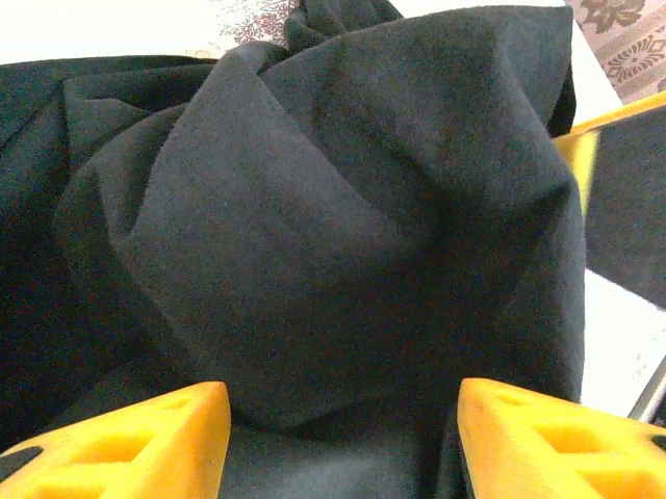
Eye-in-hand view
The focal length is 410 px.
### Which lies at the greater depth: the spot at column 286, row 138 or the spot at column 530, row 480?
The spot at column 286, row 138.

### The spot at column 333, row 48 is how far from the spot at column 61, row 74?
Roughly 0.135 meters.

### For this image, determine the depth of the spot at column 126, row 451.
Roughly 0.073 meters.

